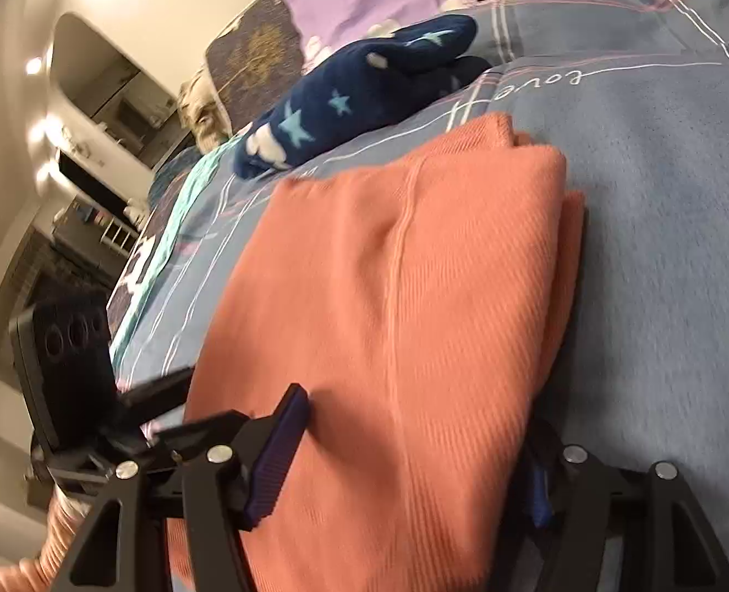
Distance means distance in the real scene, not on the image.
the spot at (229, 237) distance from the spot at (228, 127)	44.5 inches
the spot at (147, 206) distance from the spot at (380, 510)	137.9 inches
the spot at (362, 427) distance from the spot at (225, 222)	17.5 inches
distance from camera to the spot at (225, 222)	18.3 inches
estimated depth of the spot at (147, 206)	106.7 inches
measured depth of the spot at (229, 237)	15.3 inches
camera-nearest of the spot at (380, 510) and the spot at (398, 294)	the spot at (380, 510)
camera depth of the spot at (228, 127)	48.3 inches
